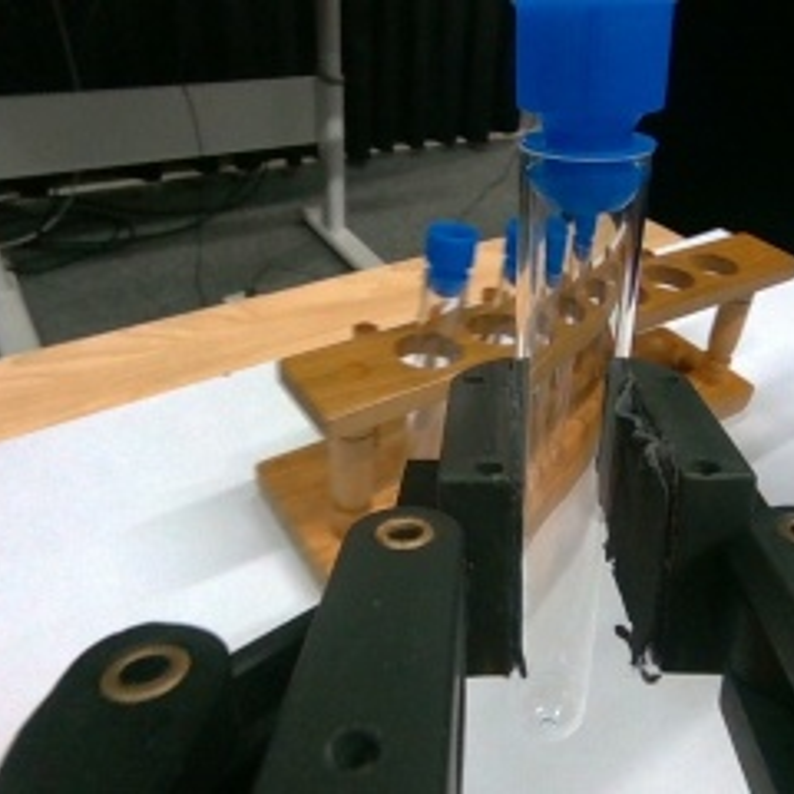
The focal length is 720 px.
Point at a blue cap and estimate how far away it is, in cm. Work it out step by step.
Position in the image: (590, 41)
Edges: (517, 76), (666, 76)
Apparent size = 666 − 517 = 149 px
True size ≈ 1.3 cm
Distance from the camera = focal length × true size / apparent size = 720 × 1.3 / 149 = 6.3 cm
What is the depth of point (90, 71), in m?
1.628
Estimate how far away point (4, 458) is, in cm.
29.7
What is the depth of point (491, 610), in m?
0.082
